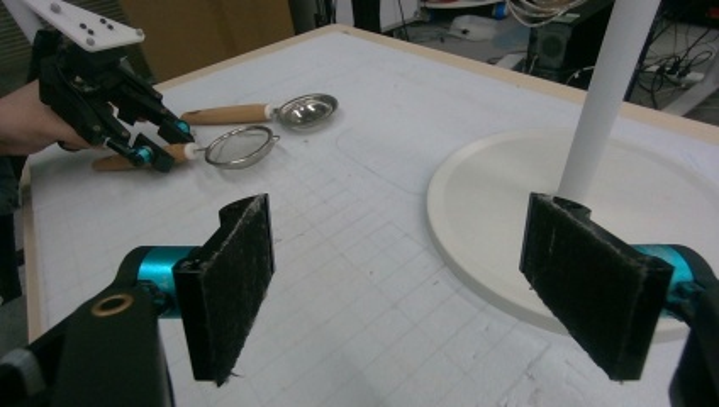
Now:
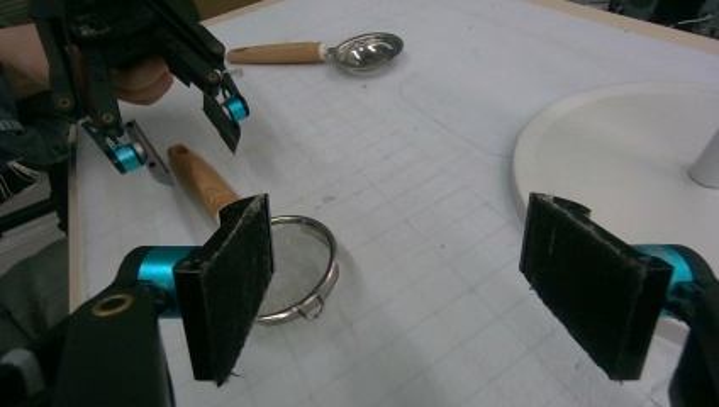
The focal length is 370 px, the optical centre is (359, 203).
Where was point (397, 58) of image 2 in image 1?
[333, 115]
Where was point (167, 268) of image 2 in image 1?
on the gripper
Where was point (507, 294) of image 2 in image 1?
[423, 306]
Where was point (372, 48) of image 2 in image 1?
[311, 107]
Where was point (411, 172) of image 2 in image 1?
[345, 213]
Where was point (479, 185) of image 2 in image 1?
[401, 220]
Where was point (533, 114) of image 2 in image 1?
[445, 158]
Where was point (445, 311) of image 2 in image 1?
[373, 325]
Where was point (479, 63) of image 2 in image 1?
[402, 117]
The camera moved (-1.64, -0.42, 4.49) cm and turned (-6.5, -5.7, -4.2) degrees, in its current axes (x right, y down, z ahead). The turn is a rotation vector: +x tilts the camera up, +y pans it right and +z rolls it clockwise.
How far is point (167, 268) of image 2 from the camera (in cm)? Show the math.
Same point in image 1: it moves with the camera, so can't triangulate
Depth ≈ 7.5 cm
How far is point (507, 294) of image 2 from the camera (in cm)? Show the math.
Same point in image 1: (423, 306)
Lens distortion: small
Without the rotation = (423, 306) rotated by (6.5, 5.7, 4.2) degrees = (453, 269)
Disparity in x = 453 − 507 = -54 px
Pixels from centre = 453 − 359 = 94 px
Depth = (focal length × move right − pixels from centre × move ahead) / disparity = (370 × (-1.64) − 94 × 4.49) / (-54) = (-606.8 − 422.06) / (-54) = -1028.86 / (-54) = 19.1 cm
